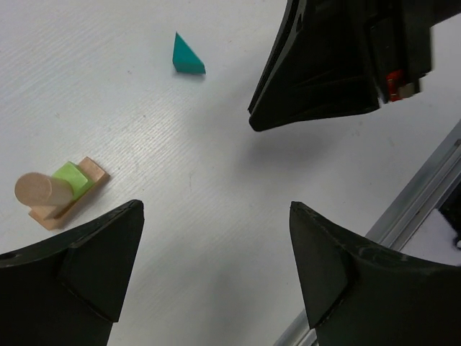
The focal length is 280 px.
> Which way should the camera turn, right or left, for the tan cylinder seen at (x=39, y=189) to still be visible after whatever is at the centre of the current view has left the frame?
[a] right [b] left
b
> When the gripper slides sideways to push the tan cylinder seen at (x=39, y=189), which side of the gripper leads, left or right, from the camera's view?
[a] left [b] right
a
> If the teal triangular block seen at (x=188, y=55) were pushed toward the left edge of the photo, would it get horizontally farther from the wood block tower seen at (x=61, y=190)?
[a] no [b] yes
a
> Would denying that the aluminium rail seen at (x=410, y=209) is to the right of the lime-green block seen at (x=70, y=175) be a mistake?
[a] no [b] yes
b
> If paint floods the photo upward from the bottom, does the teal triangular block seen at (x=188, y=55) stay clear of it longer than the lime-green block seen at (x=70, y=175)?
[a] yes [b] no
a
> Pulling a string tight with the wood block tower seen at (x=61, y=190) as the anchor and the teal triangular block seen at (x=188, y=55) as the far end, which way does it stretch in the image, right or left?
[a] right [b] left
a
